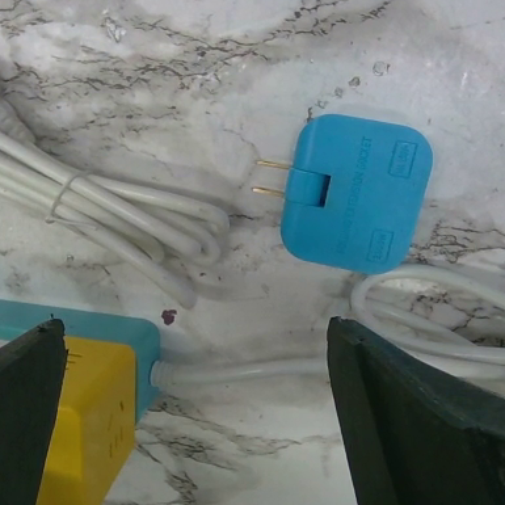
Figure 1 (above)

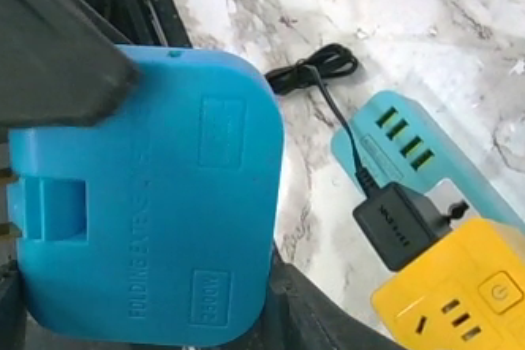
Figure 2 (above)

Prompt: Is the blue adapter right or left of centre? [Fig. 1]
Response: right

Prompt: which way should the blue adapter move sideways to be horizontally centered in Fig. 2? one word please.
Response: right

